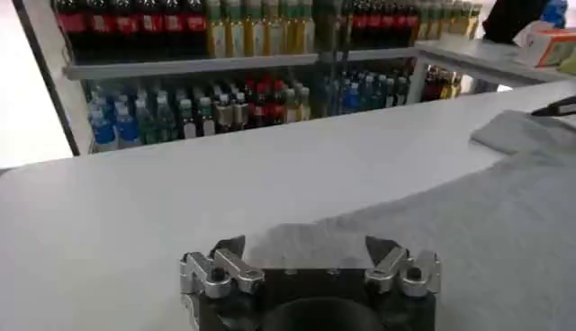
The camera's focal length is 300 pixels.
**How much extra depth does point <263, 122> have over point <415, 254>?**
Estimated 1.031 m.

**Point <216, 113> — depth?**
I'd say 1.173 m.

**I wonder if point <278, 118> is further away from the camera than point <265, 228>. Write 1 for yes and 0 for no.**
1

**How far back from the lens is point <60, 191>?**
Point <60, 191> sits about 0.286 m away.

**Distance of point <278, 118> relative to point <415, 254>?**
Around 1.096 m, point to point.

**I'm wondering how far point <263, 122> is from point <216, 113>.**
roughly 0.201 m

